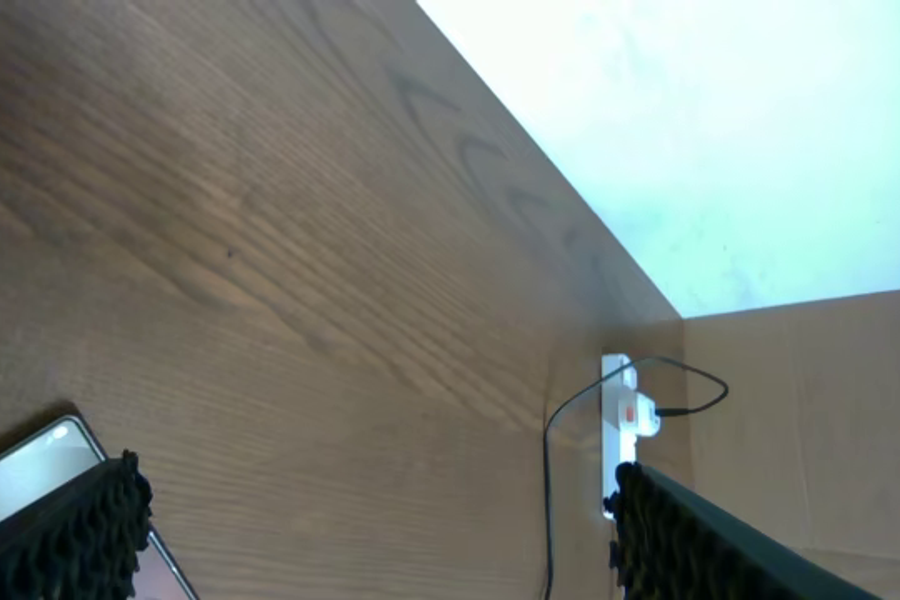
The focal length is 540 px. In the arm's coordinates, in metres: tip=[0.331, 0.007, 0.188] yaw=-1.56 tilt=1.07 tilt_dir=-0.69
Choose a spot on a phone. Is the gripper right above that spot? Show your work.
Phone: pixel (60, 452)
Going straight down, the gripper lands at: (22, 468)
Offset right in the image ≈ 0.012 m
Offset up in the image ≈ 0.007 m
Image right, in the arm's axes = (cos(yaw), sin(yaw)) = (cos(-1.56), sin(-1.56)) = (0.011, -1.000)
Image up, in the arm's axes = (-sin(yaw), cos(yaw)) = (1.000, 0.011)
Move = offset right · image right + offset up · image up = 0.012 · (0.011, -1.000) + 0.007 · (1.000, 0.011) = (0.007, -0.012) m
Goal = tip + move = (0.331, 0.007) + (0.007, -0.012) = (0.338, -0.005) m
Distance to move = √(0.007² + (-0.012)²) = 0.014 m
Lined up (within 0.02 m)? 0.014 < 0.02, so yes
